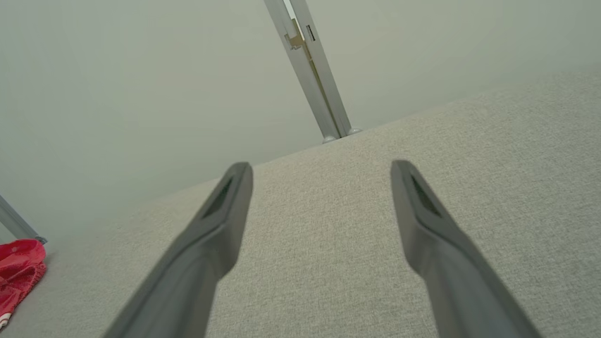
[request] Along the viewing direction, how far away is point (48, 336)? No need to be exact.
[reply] 401 millimetres
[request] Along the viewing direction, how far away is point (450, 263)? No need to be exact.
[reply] 75 millimetres
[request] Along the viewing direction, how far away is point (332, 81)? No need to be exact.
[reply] 769 millimetres
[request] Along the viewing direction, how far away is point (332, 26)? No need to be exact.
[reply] 706 millimetres
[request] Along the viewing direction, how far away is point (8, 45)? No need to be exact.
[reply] 786 millimetres
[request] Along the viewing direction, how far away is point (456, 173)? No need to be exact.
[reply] 344 millimetres
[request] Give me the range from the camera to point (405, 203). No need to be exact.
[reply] 92 millimetres
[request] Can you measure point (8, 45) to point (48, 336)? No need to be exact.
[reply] 731 millimetres
